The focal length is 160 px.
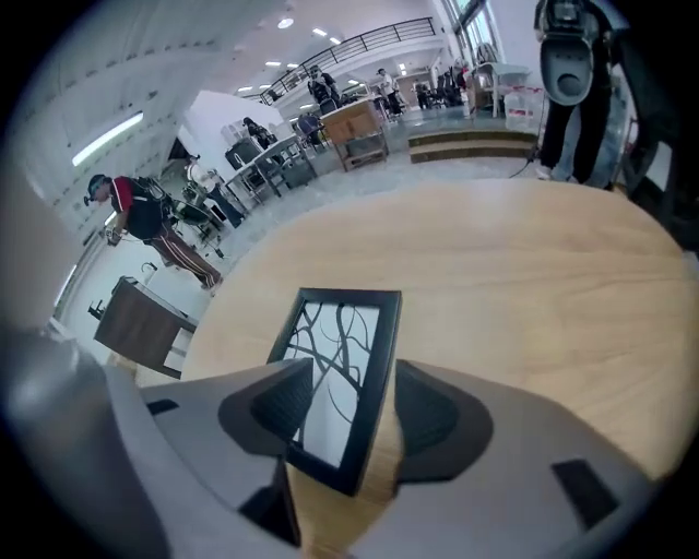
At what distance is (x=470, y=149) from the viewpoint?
110.0 centimetres

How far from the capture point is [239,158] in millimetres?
2178

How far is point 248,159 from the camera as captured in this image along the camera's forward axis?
7.411ft

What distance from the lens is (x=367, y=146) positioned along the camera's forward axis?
5.667 feet

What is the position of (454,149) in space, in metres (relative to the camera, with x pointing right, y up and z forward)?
(0.941, 1.208, 1.158)

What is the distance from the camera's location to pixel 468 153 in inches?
44.71

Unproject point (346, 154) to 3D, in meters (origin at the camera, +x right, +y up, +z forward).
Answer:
(-0.097, 1.615, 1.850)

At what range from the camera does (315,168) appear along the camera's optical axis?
2206 mm

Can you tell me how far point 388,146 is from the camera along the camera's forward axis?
5.626ft

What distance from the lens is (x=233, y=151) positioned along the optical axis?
207.7cm

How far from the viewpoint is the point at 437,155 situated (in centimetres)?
125.9
